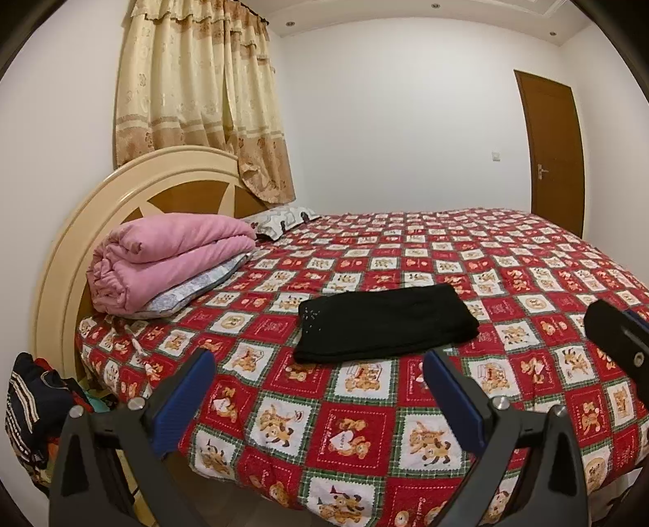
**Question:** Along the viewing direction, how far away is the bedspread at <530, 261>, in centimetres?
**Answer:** 56.5 cm

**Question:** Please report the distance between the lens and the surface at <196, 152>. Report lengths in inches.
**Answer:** 41.2 in

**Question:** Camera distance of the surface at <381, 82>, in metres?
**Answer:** 1.974 m

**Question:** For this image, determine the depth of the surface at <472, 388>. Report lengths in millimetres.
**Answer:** 73 mm

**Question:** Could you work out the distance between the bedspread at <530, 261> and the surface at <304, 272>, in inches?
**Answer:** 27.3 in

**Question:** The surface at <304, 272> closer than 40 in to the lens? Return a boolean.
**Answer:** true

